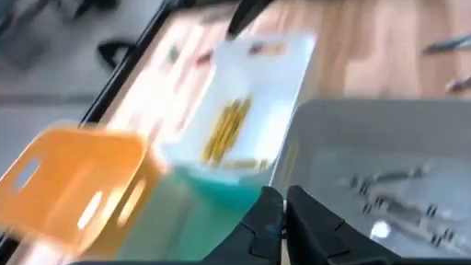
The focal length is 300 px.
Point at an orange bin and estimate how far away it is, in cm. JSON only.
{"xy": [71, 202], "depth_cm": 42.0}
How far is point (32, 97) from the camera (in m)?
2.529
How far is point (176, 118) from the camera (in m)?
0.465
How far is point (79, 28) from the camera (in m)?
3.122
